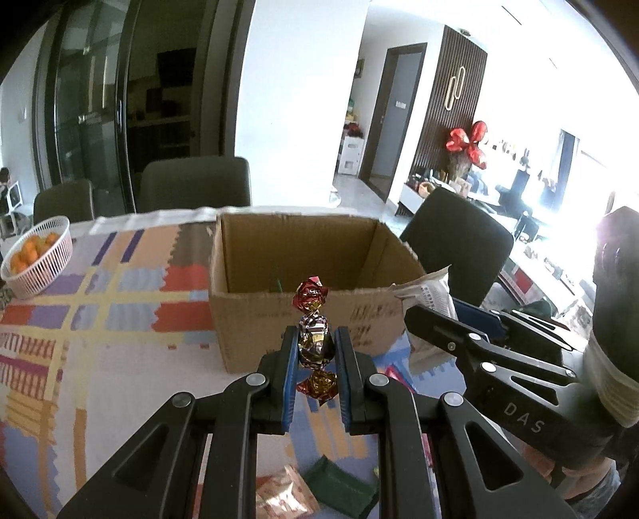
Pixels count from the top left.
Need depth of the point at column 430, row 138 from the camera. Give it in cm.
Maybe 206.2 cm.
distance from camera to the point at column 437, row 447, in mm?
Around 57 mm.
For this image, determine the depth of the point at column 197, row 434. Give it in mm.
That's 62 mm.
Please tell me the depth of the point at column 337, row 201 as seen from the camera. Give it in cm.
Close to 198.8 cm.
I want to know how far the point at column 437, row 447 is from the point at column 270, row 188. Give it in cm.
approx 145.3 cm
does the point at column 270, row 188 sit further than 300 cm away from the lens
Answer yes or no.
no
